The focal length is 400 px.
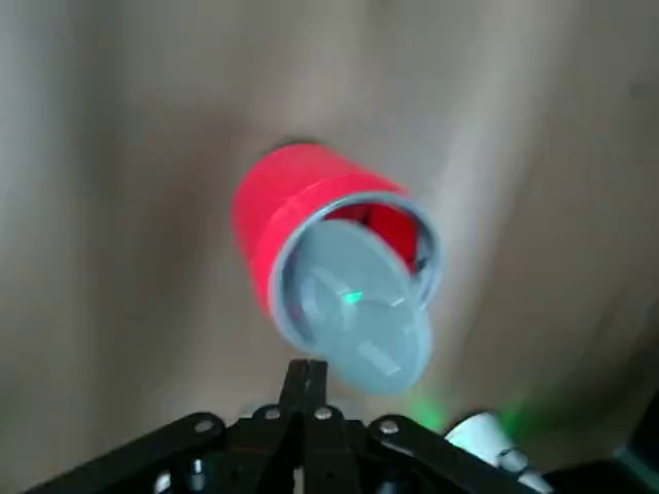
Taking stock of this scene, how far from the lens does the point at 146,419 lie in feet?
1.895

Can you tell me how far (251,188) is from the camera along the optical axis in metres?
0.443

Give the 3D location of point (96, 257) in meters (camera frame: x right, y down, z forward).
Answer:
(-0.280, 0.006, 0.472)

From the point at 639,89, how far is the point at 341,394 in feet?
2.382

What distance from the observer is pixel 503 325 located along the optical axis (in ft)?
2.538

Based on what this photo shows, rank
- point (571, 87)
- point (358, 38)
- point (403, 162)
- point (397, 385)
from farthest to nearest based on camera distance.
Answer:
point (571, 87) → point (403, 162) → point (358, 38) → point (397, 385)

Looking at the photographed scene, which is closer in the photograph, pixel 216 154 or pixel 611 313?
pixel 216 154

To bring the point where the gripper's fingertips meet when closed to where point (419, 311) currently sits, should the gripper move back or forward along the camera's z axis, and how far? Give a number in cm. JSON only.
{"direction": "forward", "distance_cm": 12.4}

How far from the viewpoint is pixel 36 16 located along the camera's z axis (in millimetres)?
374

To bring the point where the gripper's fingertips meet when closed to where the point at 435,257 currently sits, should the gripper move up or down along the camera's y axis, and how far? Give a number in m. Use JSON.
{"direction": "up", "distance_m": 0.046}

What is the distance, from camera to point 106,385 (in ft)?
1.760

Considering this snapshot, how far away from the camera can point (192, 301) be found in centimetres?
53.4

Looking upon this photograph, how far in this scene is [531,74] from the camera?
23.01 inches

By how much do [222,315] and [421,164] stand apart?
1.165 feet

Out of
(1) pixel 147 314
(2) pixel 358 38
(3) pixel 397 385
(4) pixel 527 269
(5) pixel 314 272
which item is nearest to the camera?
(3) pixel 397 385

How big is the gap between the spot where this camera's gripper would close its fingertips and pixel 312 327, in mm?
189

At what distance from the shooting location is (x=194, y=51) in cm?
42.8

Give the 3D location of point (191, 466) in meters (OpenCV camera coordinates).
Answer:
(-0.035, 0.053, 0.098)

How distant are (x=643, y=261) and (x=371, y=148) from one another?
71.7 centimetres

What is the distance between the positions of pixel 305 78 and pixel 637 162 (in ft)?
2.146

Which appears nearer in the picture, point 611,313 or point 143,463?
point 143,463

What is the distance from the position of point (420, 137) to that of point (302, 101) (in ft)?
0.584

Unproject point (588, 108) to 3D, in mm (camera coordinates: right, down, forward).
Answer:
(419, -235, 645)

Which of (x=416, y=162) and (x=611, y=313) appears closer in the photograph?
(x=416, y=162)

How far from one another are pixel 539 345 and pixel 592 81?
514 mm

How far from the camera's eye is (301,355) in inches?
24.91

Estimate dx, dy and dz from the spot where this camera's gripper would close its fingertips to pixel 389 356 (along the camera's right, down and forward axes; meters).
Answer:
(0.051, 0.026, 0.137)
